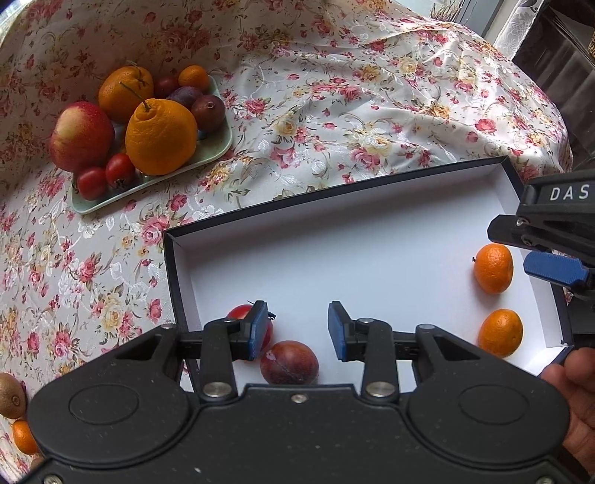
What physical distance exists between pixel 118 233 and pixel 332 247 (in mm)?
190

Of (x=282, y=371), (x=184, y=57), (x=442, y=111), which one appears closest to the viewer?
(x=282, y=371)

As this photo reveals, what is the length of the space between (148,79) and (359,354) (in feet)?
1.006

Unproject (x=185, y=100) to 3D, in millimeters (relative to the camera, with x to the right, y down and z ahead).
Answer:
(-113, -140, 231)

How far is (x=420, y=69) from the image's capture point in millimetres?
295

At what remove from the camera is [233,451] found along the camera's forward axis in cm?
4.1

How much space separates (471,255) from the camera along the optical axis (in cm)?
22.0

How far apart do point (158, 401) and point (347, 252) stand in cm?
18.1

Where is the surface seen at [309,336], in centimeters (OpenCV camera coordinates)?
(0.7, 6.8, 19.3)

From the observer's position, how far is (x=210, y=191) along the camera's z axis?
0.226 metres

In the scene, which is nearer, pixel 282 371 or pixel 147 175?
pixel 282 371

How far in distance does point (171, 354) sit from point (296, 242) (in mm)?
146

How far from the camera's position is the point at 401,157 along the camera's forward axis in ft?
0.783

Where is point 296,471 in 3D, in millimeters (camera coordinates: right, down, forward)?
(-1, 41, 37)

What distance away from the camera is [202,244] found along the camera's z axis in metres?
0.201

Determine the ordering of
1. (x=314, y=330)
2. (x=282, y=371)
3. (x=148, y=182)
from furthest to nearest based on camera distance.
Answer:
(x=148, y=182) > (x=314, y=330) > (x=282, y=371)

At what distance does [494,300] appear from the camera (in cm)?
20.8

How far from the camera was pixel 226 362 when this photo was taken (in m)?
0.073

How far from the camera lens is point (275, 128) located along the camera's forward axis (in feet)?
0.795

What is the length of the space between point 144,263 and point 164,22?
0.845 feet

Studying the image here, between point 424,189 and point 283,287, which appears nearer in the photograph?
point 283,287

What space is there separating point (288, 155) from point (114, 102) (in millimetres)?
190

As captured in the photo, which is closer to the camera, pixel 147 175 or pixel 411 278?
pixel 411 278
